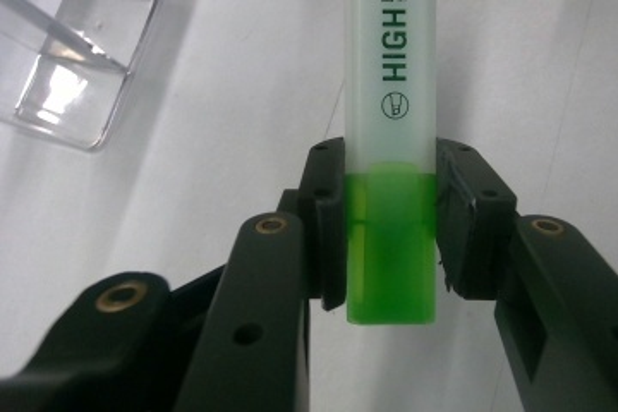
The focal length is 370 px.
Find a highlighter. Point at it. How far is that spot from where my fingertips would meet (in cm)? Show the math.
Where the fingertips would meet: pixel (380, 190), depth ~ 10.8 cm
Highlighter: pixel (392, 172), depth ~ 8.9 cm
Ahead = object depth - fingertip depth = 8.9 - 10.8 = -1.9 cm
Right of the fingertips ~ 0.2 cm
Down from the fingertips ~ -0.3 cm
Total distance = sqrt(ahead**2 + right**2 + down**2) = sqrt((-1.9)**2 + 0.2**2 + (-0.3)**2) = 1.9 cm
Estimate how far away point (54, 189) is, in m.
0.18
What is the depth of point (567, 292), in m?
0.06
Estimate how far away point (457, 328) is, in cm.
14.2
